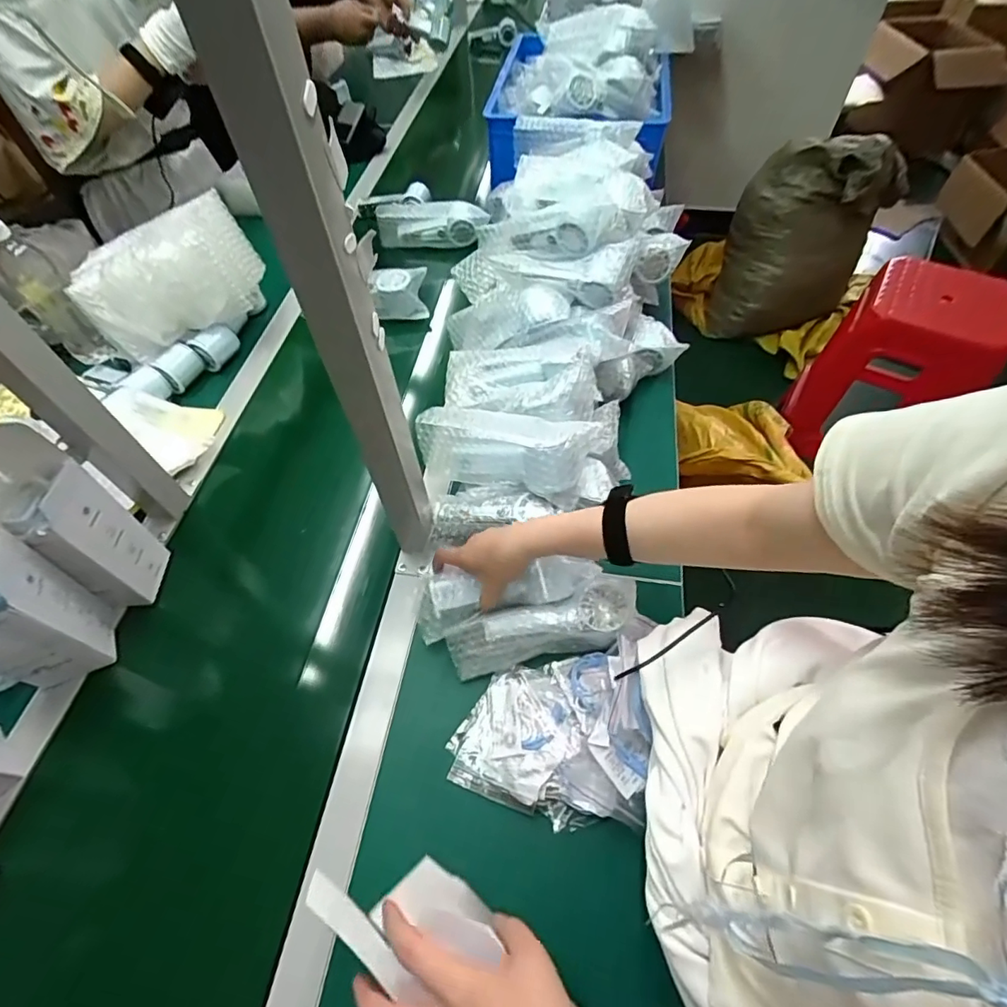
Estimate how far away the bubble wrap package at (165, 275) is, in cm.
78.3
